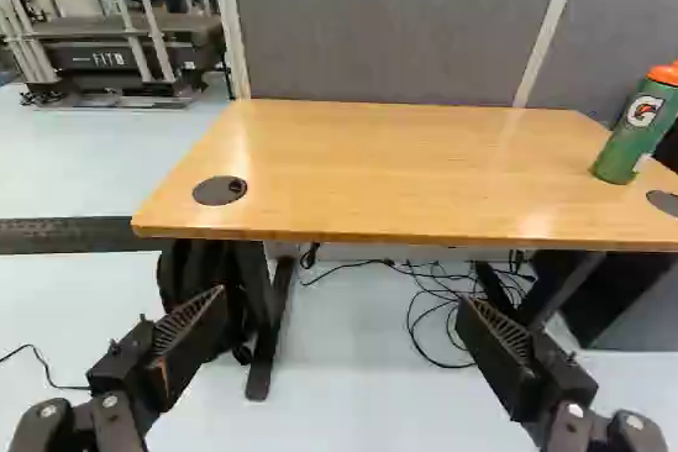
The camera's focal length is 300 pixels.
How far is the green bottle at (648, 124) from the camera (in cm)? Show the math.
Real size ≈ 7.6 cm
Opposite edges: (625, 109), (664, 134)
Size in the image = √((664 - 625)² + (134 - 109)²) = 46 px
Distance from the camera = focal length × real size / size in the image = 300 × 7.6 / 46 = 49.6 cm
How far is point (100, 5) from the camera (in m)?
5.247
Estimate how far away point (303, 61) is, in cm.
83.0
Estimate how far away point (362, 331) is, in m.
1.096
